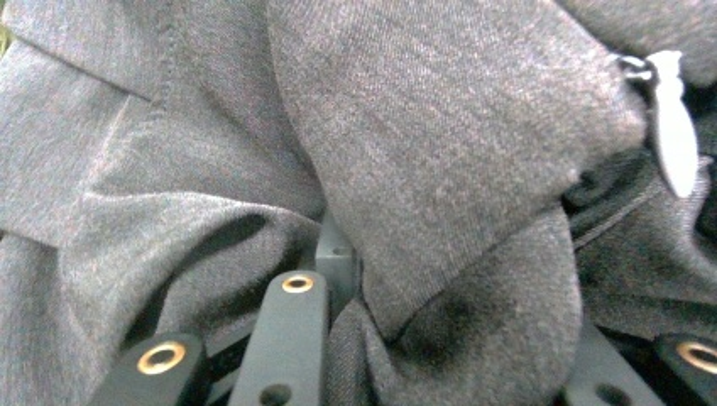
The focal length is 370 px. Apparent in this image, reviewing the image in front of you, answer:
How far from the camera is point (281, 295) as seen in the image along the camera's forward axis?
0.241 ft

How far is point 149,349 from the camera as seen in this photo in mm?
60

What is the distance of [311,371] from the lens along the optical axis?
0.185ft

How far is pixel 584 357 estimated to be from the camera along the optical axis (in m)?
0.06

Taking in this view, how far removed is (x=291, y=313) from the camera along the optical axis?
6.9cm

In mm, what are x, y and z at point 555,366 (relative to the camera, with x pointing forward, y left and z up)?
(56, -30, -25)

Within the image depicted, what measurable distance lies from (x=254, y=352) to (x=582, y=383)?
0.170ft

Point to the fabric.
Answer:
(440, 144)

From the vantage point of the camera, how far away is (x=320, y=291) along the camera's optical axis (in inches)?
2.91

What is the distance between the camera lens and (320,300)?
0.07 meters

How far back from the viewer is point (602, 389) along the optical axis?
5.6cm

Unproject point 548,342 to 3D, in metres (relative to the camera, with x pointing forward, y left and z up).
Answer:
(0.057, -0.030, -0.022)
